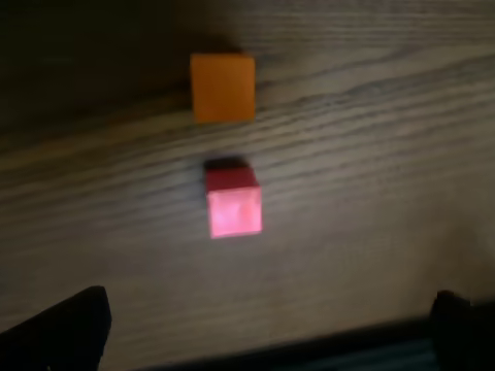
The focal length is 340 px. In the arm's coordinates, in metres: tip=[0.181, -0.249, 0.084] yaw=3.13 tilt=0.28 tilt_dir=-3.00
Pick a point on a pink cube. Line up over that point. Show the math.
Pink cube: at (234, 210)
Where the gripper would land: (233, 202)
Gap right in the picture ≈ 0.000 m
Gap up in the picture ≈ -0.004 m
Picture right, in the arm's axes = (cos(yaw), sin(yaw)) = (cos(3.13), sin(3.13)) = (-1.000, 0.012)
Picture up, in the arm's axes = (-sin(yaw), cos(yaw)) = (-0.012, -1.000)
Move = gap right · picture right + gap up · picture up = 0.000 · (-1.000, 0.012) + (-0.004) · (-0.012, -1.000) = (0.000, 0.004) m
Goal = tip + move = (0.181, -0.249) + (0.000, 0.004) = (0.181, -0.245) m
Length of the move = √(0.000² + 0.004²) = 0.004 m
Lined up to begin with (within 0.02 m)? 0.004 < 0.02, so yes
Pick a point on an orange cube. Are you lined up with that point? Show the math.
Orange cube: at (221, 87)
Where the gripper would land: (233, 202)
Gap right in the picture ≈ -0.003 m
Gap up in the picture ≈ 0.054 m
Picture right, in the arm's axes = (cos(yaw), sin(yaw)) = (cos(3.13), sin(3.13)) = (-1.000, 0.012)
Picture up, in the arm's axes = (-sin(yaw), cos(yaw)) = (-0.012, -1.000)
Move = gap right · picture right + gap up · picture up = -0.003 · (-1.000, 0.012) + 0.054 · (-0.012, -1.000) = (0.002, -0.054) m
Goal = tip + move = (0.181, -0.249) + (0.002, -0.054) = (0.183, -0.303) m
Length of the move = √(0.002² + (-0.054)²) = 0.054 m
Lined up (within 0.02 m)? 0.054 ≥ 0.02, so no
